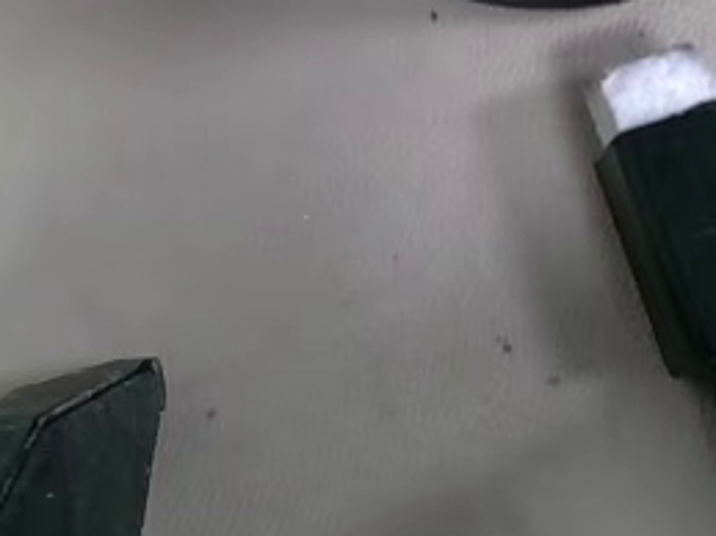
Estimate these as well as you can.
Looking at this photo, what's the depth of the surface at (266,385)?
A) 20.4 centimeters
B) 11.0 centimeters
B
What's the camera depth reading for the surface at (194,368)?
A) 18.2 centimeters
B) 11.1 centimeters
B
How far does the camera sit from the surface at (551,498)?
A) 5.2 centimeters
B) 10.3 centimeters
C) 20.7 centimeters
B
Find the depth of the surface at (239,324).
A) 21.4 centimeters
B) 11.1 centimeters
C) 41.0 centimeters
B
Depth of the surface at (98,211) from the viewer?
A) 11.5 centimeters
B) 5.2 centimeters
A
